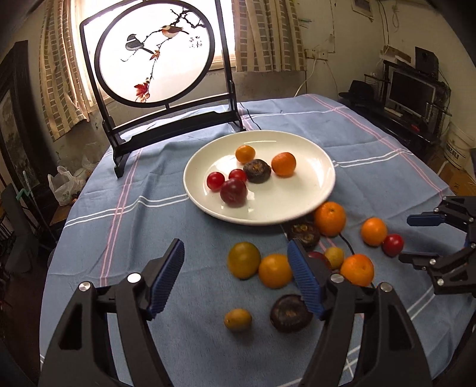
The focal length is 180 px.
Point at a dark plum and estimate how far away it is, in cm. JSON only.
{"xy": [233, 192], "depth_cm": 25.2}
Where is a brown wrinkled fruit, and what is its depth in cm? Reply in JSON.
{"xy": [257, 170], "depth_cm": 29.3}
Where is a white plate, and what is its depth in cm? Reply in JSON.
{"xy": [312, 166], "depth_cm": 31.4}
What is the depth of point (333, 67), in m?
0.96
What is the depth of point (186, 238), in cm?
24.4
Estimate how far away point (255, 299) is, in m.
0.17
